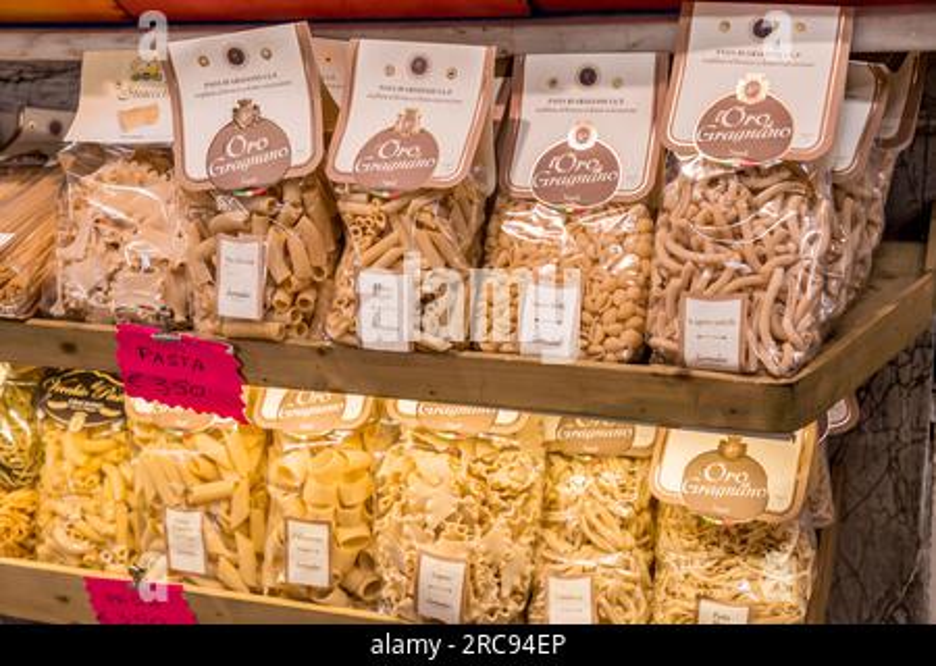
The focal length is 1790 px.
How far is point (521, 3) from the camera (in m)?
1.613
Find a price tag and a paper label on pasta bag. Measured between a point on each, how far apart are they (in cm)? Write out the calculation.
Price tag: pixel (179, 371), depth ≈ 167.7 cm
Paper label on pasta bag: pixel (412, 115), depth ≈ 158.4 cm
Gap in the image plane ≈ 31.9 cm
Depth gap = 167.7 − 158.4 = 9.3 cm
Straight-line distance = √(gap in the image plane² + depth gap²) = √(31.9² + 9.3²) = 33.2 cm
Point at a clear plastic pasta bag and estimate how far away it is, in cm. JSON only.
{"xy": [412, 194], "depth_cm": 157.3}
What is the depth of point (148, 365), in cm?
168.2
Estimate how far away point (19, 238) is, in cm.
179.7
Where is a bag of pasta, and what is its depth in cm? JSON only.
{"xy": [252, 182], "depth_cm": 161.4}
